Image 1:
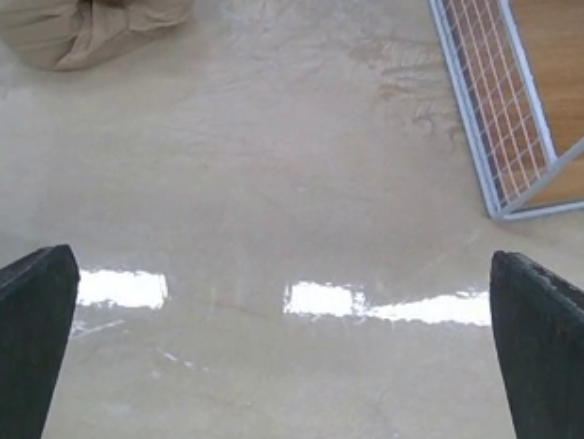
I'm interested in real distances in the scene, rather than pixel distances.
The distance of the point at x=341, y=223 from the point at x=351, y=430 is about 10 centimetres.
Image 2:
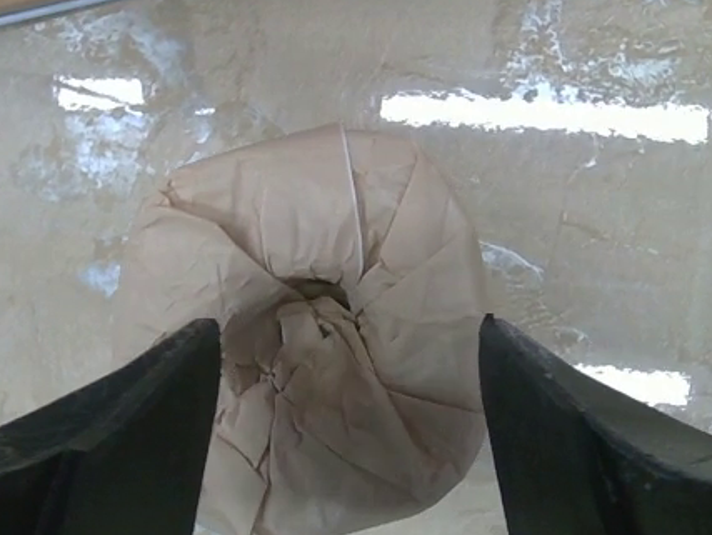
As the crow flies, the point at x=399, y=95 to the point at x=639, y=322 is 13 centimetres.
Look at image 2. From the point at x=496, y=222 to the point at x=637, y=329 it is 7 centimetres.
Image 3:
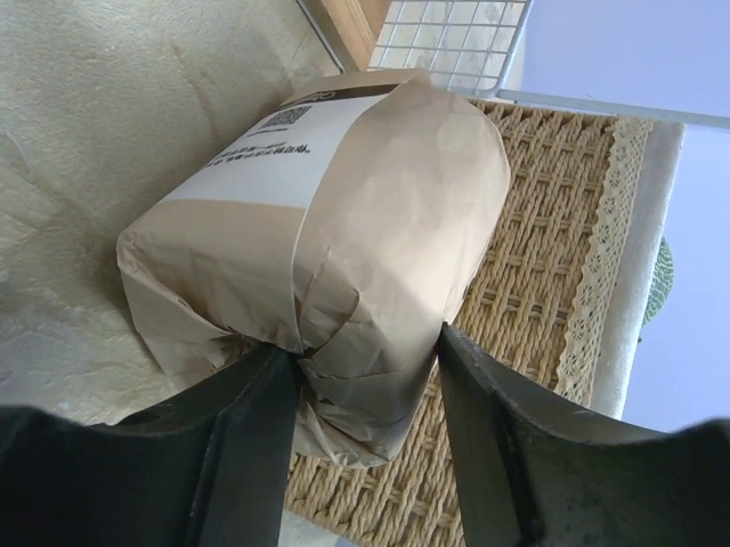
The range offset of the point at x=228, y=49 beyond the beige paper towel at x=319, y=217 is 5 centimetres.
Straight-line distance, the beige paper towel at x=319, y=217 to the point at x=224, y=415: 5 centimetres.
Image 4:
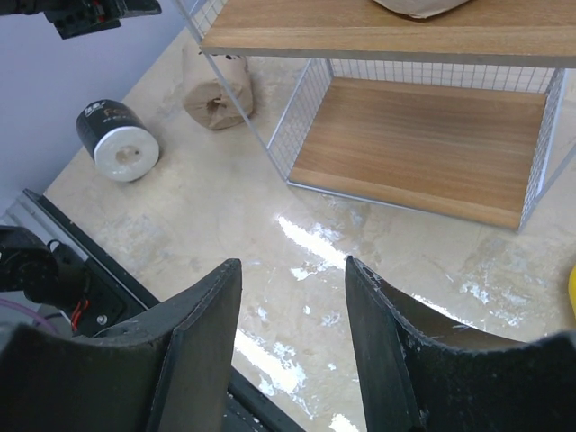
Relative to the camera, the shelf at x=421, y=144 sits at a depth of 46 centimetres.
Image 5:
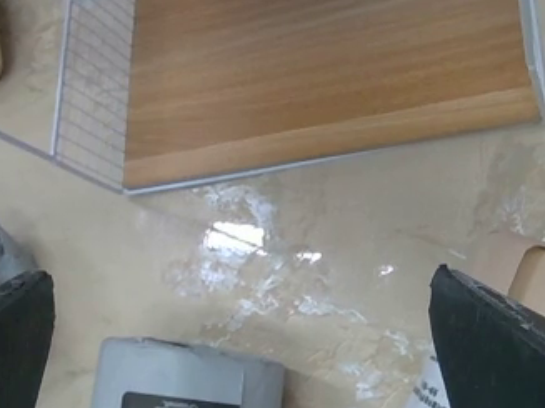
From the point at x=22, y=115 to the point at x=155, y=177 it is 18 centimetres.
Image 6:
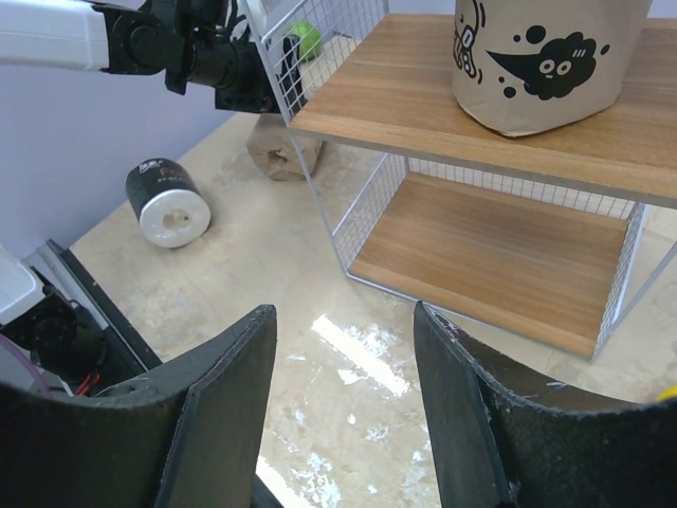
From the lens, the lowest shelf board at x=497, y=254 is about 51 centimetres away.
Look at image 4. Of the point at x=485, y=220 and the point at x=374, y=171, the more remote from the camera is the point at x=374, y=171.
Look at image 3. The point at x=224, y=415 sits 7 centimetres from the camera.
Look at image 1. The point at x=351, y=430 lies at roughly 36 centimetres from the camera.
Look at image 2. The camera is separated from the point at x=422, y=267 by 16 centimetres.
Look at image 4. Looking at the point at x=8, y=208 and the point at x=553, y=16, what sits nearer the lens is the point at x=553, y=16.
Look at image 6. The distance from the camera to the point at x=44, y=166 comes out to 67 centimetres.
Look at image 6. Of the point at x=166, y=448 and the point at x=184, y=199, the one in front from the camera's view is the point at x=166, y=448.
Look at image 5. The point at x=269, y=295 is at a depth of 42 centimetres.
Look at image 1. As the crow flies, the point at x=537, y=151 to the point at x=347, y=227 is 11 centimetres.
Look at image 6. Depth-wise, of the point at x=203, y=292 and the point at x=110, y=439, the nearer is the point at x=110, y=439.
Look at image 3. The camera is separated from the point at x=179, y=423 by 7 centimetres.
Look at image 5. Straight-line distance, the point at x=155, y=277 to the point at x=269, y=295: 9 centimetres.
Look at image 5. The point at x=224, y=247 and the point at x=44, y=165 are 20 centimetres apart.
